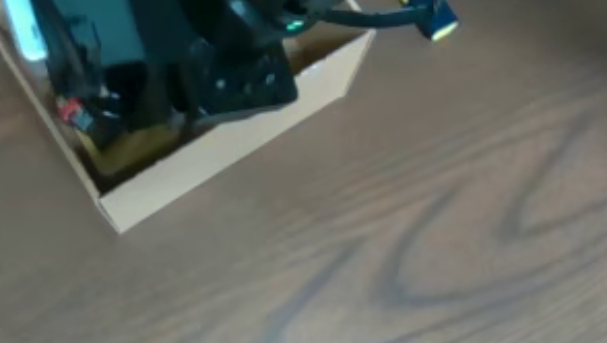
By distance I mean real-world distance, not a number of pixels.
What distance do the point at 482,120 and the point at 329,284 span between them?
165mm

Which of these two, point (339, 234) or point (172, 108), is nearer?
point (172, 108)

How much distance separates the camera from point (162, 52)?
11.47 inches

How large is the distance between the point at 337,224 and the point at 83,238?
0.585ft

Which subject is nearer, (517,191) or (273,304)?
(273,304)

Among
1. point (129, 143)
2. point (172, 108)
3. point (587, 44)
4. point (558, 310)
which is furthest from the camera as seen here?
point (587, 44)

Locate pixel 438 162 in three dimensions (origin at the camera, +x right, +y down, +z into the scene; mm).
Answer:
(94, -5, 502)

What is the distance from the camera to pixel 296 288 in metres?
0.463

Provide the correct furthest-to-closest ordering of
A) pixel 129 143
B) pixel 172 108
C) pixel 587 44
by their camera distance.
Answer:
pixel 587 44, pixel 129 143, pixel 172 108

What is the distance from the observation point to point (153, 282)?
450mm

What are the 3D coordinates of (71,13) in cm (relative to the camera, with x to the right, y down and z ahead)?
(-9.4, -6.4, 26.7)

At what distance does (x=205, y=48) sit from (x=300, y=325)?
0.735 feet

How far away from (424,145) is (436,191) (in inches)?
1.35

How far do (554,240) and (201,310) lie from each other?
0.827 feet

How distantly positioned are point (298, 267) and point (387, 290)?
0.207 feet

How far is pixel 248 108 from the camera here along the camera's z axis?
322 millimetres

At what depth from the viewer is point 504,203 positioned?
49.9 cm

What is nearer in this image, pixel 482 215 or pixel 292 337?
pixel 292 337

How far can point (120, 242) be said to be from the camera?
45.4 cm

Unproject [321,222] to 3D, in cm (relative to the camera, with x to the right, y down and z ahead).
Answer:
(1.1, 3.6, 47.8)

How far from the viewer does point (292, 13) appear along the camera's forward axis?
0.905 feet

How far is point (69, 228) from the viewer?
0.452 meters

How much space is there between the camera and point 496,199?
1.639 feet
